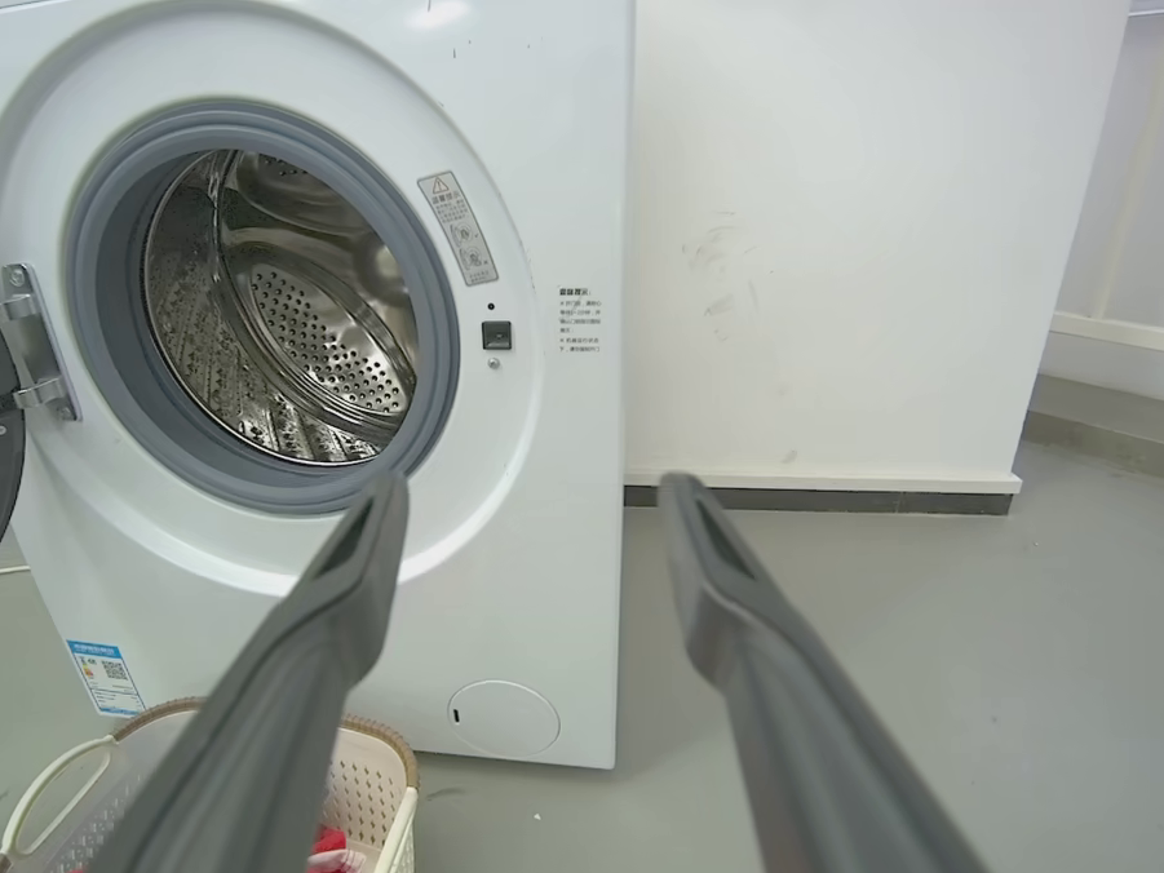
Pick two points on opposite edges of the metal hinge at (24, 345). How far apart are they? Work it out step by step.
Actual size ≈ 11.3 cm
Opposite edges: (2, 277), (44, 406)
Apparent size = √((44 − 2)² + (406 − 277)²) = 136 px
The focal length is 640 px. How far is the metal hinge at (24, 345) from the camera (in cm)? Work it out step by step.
Depth = focal length × actual size ÷ apparent size = 640 × 11.3 ÷ 136 = 53.2 cm
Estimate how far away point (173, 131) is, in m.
0.462
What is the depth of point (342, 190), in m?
0.455
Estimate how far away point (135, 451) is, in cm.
59.2
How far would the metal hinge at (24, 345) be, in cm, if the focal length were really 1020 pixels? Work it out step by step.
Depth = focal length × actual size ÷ apparent size = 1020 × 11.3 ÷ 136 = 84.8 cm
